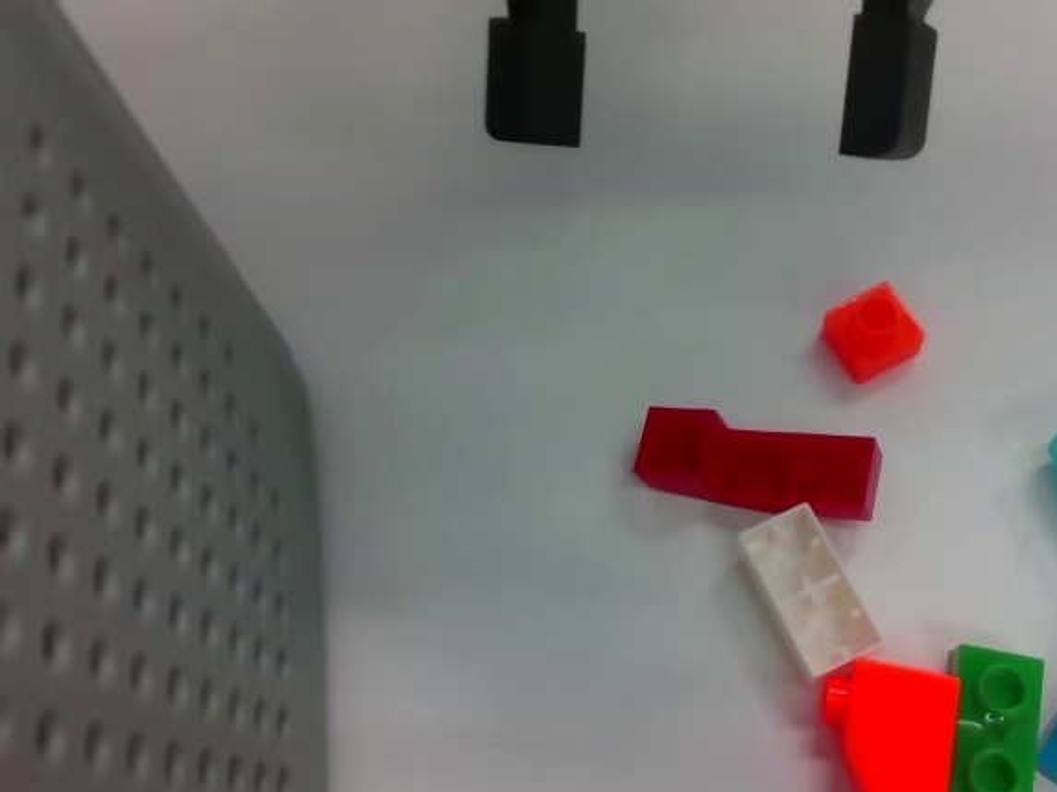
Suppose a hand passes sideways just in front of the lens, blocking the white block at pixel (814, 600) later than the green two-stud block at pixel (993, 767). From which side, right or left, did it enter? Answer: Right.
Tapping the green two-stud block at pixel (993, 767) on its left side as the camera sees it: will that move the green two-stud block at pixel (993, 767) away from the white block at pixel (814, 600)? Answer: Yes.
If a waterline drawn on the image rose steadily from its bottom edge, which of the white block at pixel (814, 600) or the green two-stud block at pixel (993, 767) would it reach last? Answer: The white block.
Reading the image from its top edge downward, does the white block at pixel (814, 600) come after the small red cube at pixel (871, 331)? Answer: Yes.
